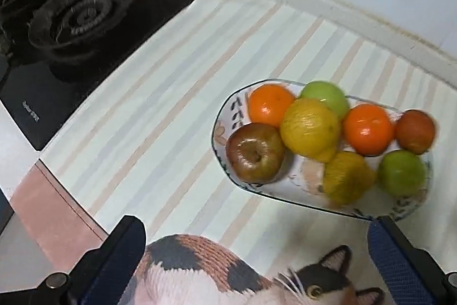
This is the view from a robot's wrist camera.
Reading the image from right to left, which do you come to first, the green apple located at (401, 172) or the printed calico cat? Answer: The green apple
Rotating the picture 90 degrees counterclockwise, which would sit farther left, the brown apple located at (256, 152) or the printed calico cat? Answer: The brown apple
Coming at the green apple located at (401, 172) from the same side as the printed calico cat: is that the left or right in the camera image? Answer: Left
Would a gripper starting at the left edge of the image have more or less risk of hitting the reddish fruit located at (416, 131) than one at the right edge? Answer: Less
